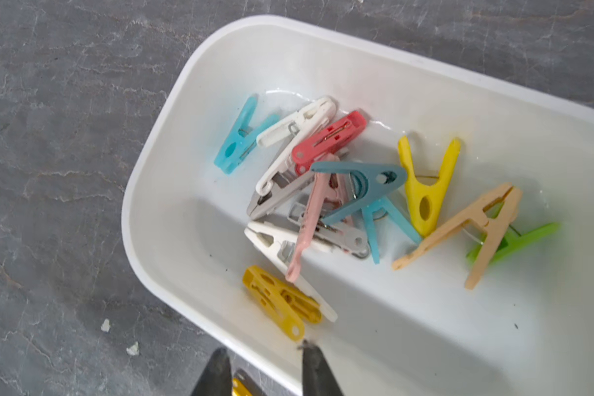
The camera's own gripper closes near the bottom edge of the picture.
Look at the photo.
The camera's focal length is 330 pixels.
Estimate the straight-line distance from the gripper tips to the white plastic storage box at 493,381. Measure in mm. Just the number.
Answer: 166
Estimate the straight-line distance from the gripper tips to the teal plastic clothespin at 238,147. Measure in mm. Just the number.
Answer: 165
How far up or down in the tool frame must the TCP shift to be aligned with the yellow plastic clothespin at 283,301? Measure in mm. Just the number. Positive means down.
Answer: 64
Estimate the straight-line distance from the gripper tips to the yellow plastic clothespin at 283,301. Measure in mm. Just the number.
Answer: 110
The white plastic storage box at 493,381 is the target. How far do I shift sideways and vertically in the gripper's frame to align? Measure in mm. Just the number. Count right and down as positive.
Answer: 129, 87
